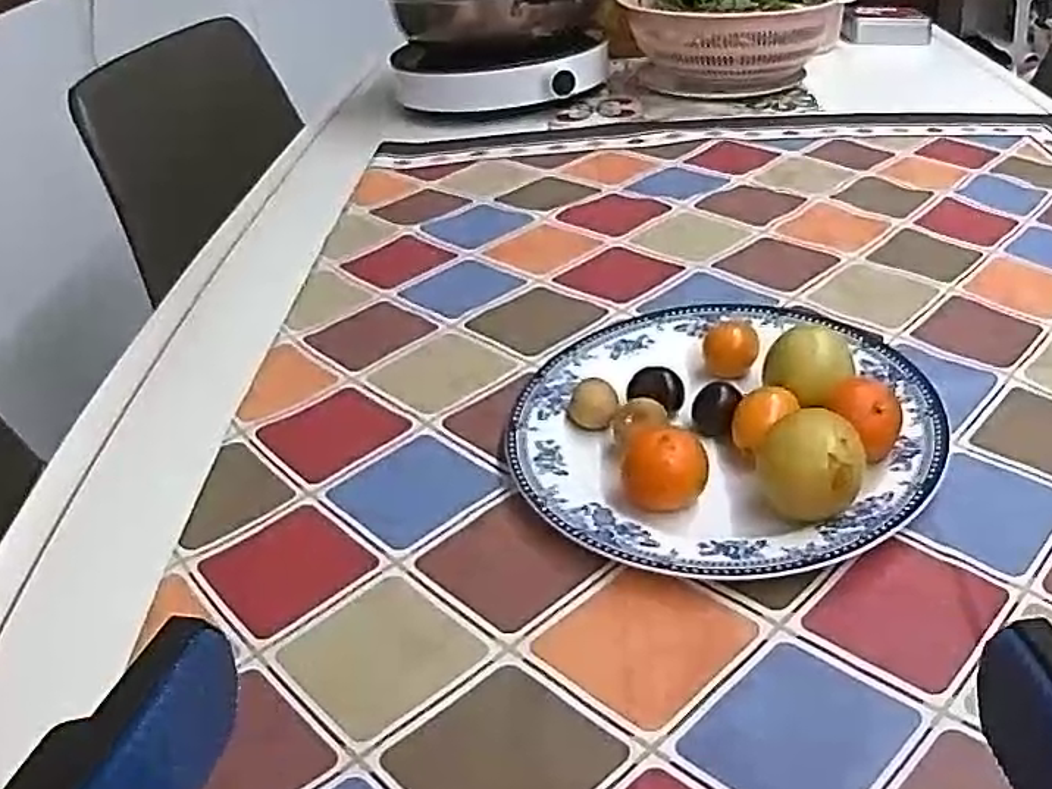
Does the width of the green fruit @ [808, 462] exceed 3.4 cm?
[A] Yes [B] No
A
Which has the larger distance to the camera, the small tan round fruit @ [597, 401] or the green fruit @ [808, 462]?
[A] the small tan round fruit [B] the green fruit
A
